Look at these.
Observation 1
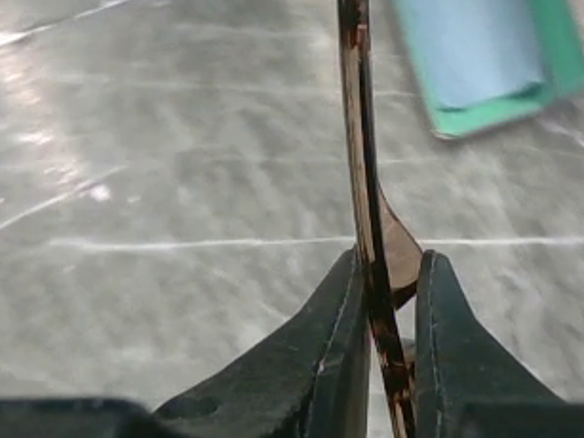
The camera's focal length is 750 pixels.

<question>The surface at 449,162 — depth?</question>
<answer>The distance between the lens and the surface at 449,162 is 37.5 centimetres.</answer>
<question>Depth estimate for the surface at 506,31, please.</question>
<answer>The distance from the camera to the surface at 506,31 comes out to 36.3 centimetres.</answer>
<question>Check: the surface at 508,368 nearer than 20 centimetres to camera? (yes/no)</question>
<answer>Yes.</answer>
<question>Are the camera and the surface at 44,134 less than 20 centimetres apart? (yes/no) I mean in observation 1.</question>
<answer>No.</answer>
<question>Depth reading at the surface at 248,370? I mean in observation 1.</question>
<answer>The depth of the surface at 248,370 is 9.2 centimetres.</answer>
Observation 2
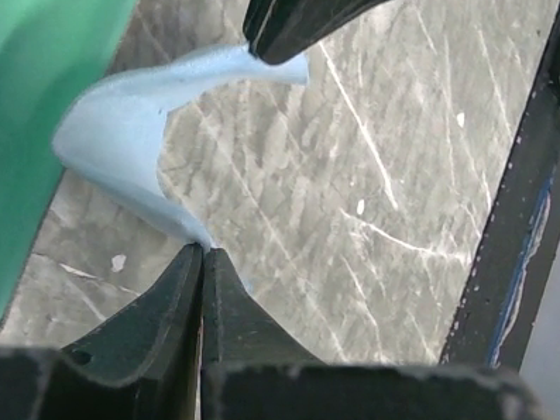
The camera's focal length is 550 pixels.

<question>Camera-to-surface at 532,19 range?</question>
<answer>Measured from the camera, the surface at 532,19 is 40.7 centimetres away.</answer>
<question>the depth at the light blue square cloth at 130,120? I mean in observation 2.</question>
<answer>From where the picture was taken, the light blue square cloth at 130,120 is about 15.5 centimetres away.</answer>
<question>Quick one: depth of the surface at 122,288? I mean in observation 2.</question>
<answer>The range from the camera to the surface at 122,288 is 20.8 centimetres.</answer>
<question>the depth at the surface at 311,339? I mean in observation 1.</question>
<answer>The estimated depth of the surface at 311,339 from the camera is 10.0 centimetres.</answer>
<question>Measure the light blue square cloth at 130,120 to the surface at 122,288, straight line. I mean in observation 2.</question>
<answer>Taking depth into account, the light blue square cloth at 130,120 and the surface at 122,288 are 7.9 centimetres apart.</answer>
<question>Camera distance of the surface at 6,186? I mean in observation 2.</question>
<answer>The estimated depth of the surface at 6,186 from the camera is 16.9 centimetres.</answer>
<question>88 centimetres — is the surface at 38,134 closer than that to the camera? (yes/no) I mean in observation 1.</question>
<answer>Yes.</answer>
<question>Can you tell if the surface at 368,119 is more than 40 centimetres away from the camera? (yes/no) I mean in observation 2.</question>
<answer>No.</answer>
